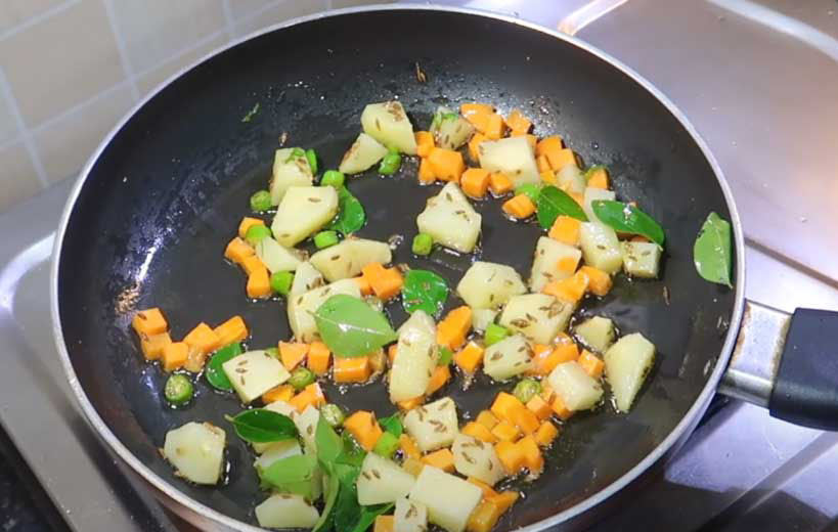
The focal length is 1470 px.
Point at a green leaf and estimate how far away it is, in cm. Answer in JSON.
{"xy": [352, 326], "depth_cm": 52.8}
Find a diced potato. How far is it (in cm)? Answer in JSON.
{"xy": [413, 358], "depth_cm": 52.0}
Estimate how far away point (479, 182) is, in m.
0.576
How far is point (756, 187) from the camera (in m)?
0.580
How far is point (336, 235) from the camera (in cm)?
56.8
